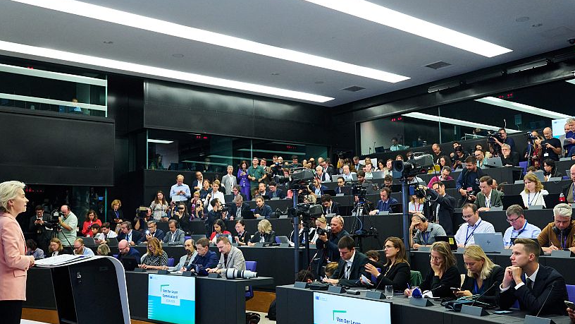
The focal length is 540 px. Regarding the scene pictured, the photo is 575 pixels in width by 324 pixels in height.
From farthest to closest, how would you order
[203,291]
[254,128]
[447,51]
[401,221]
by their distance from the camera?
1. [254,128]
2. [447,51]
3. [401,221]
4. [203,291]

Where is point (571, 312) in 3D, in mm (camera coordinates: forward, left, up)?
(3028, -1614, -851)

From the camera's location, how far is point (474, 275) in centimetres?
420

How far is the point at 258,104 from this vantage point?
592 inches

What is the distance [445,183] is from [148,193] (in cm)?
720

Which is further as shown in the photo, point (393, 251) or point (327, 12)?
point (327, 12)

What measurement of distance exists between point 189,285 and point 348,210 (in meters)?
3.97

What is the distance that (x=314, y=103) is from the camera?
16.1 metres

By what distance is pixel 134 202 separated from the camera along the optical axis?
13410 millimetres

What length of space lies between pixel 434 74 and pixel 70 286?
11.3 meters

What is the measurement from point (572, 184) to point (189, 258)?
5010 mm

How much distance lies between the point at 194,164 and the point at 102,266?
11.0m

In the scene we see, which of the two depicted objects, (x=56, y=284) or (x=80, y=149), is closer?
(x=56, y=284)

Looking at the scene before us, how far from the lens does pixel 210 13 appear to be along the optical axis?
9.08 m

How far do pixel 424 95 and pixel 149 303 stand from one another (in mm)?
9441

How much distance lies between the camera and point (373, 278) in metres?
5.28

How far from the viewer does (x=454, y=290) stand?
415cm

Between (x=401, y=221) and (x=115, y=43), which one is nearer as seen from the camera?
(x=401, y=221)

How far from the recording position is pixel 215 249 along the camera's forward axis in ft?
25.9

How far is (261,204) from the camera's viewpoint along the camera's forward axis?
10544 millimetres

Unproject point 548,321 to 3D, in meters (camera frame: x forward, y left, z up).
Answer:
(2.99, -1.46, -0.89)

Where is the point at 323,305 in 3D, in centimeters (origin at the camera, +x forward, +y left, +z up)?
(461, -31, -122)

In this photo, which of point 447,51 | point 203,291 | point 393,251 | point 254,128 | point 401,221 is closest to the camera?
point 393,251
